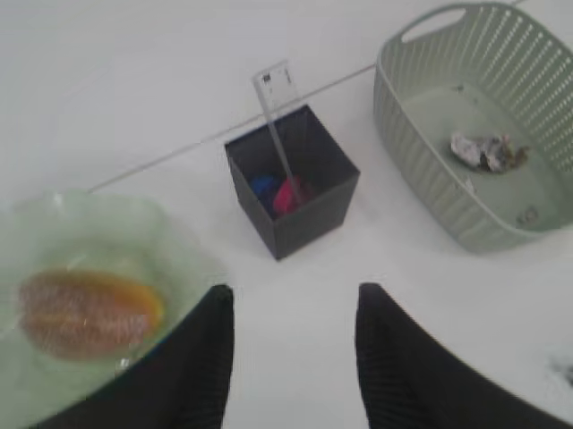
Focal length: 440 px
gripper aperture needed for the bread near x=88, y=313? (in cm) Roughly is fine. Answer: Just about 6 cm.
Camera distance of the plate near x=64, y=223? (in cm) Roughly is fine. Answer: It's 36 cm away.
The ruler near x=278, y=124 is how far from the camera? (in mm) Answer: The camera is 327 mm from the ruler near x=278, y=124.
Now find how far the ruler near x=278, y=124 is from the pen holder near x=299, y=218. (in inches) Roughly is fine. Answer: It comes to 3 in.
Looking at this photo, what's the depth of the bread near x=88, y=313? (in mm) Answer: It's about 308 mm away.
